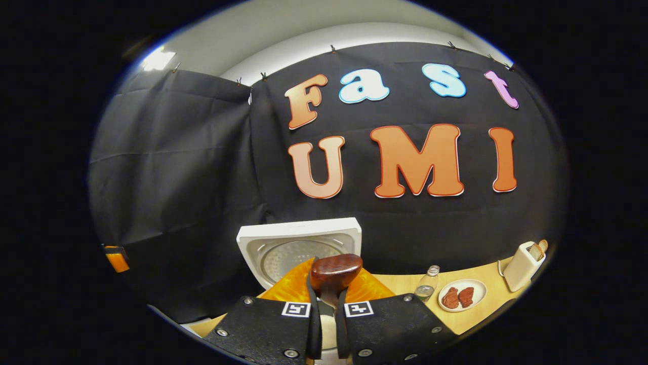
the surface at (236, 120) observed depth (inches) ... 32.2
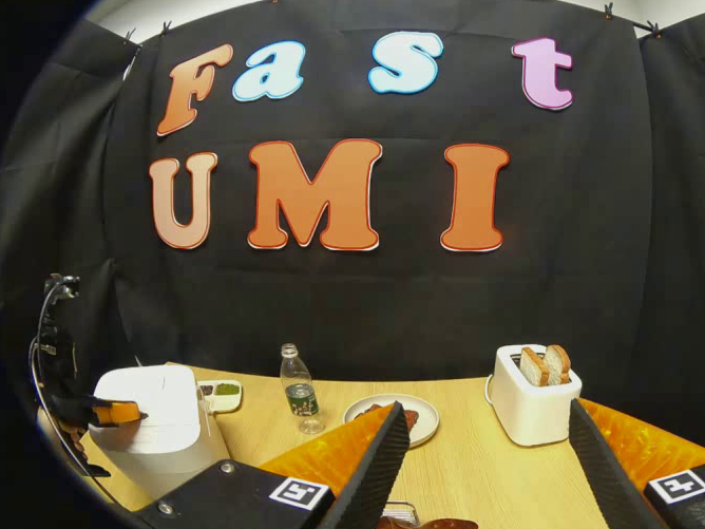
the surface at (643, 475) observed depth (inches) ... 2.0
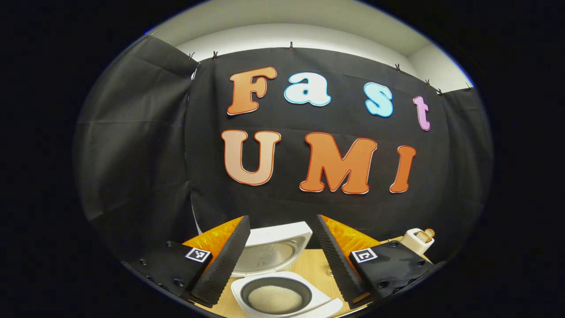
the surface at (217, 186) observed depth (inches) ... 30.7
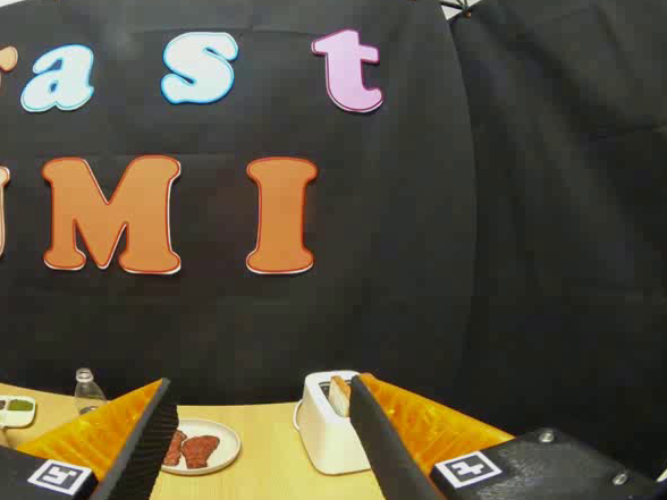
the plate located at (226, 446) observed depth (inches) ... 23.4
